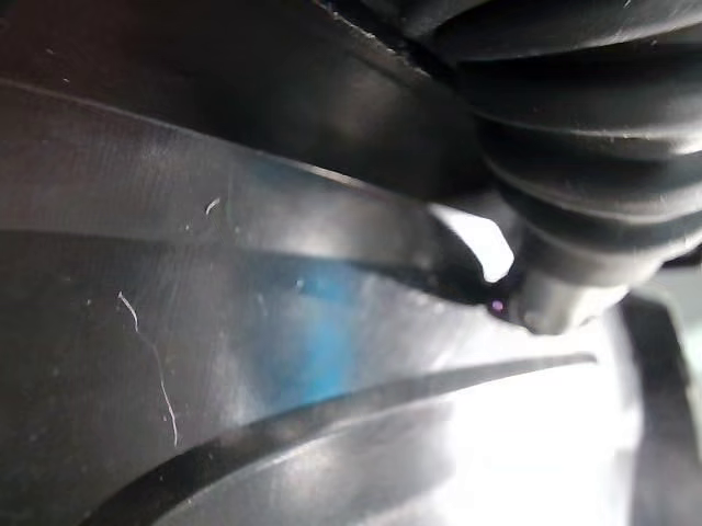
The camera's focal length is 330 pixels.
[request] Say the depth of the spot at (647,64).
[reply] 5.6 cm
[request] Need depth of the spot at (22,76) from the camera.
[reply] 7.5 cm
[request] How far from the camera would you say the spot at (89,106) is?
[reply] 8.5 cm
[request] Checking: how far is the spot at (470,24) from my camera right now?
[reply] 6.0 cm
[request] How far back from the lens is the spot at (167,227)?
[reply] 9.5 cm
[request] i need the depth for the spot at (134,147)
[reply] 9.1 cm
